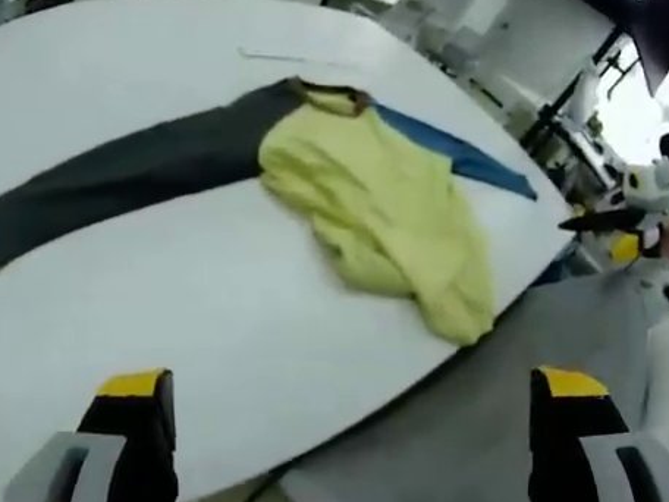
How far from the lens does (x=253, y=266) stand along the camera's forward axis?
259 mm

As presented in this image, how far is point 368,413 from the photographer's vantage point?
219 millimetres

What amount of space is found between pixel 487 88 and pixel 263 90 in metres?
4.96

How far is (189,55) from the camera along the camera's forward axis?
1.390 ft

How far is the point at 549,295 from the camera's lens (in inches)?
14.03

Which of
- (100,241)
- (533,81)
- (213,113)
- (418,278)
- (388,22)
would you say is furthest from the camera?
(533,81)

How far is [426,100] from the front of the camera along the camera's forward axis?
2.145ft

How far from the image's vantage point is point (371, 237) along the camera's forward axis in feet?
0.98

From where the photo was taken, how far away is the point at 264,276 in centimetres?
25.7

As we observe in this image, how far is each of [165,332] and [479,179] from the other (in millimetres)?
532

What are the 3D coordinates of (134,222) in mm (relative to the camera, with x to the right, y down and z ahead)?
(-178, -24, 234)

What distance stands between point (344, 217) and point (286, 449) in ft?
0.70

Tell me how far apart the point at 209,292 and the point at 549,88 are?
4967 mm

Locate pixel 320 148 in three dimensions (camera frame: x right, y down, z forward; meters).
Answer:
(-0.017, -0.119, 0.352)

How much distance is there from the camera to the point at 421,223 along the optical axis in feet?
1.16

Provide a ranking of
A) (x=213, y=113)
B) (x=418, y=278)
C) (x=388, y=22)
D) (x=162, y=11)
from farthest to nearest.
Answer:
1. (x=388, y=22)
2. (x=162, y=11)
3. (x=213, y=113)
4. (x=418, y=278)

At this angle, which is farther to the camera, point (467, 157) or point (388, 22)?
point (388, 22)

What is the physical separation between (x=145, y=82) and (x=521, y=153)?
35.72 inches

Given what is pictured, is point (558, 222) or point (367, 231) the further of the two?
point (558, 222)

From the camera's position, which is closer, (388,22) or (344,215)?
(344,215)

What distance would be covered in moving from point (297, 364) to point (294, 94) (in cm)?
36.9

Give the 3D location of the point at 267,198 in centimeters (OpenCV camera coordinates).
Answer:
(-6.8, -5.2, 30.7)

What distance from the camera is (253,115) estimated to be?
14.20 inches
